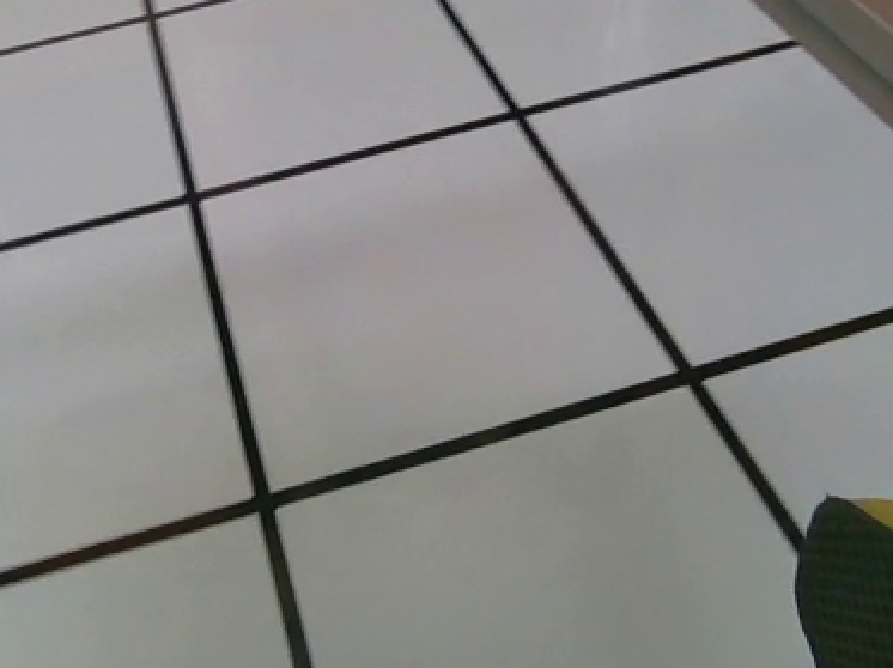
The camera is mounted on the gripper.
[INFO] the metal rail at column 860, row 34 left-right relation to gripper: right
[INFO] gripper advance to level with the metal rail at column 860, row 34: 22.4 centimeters
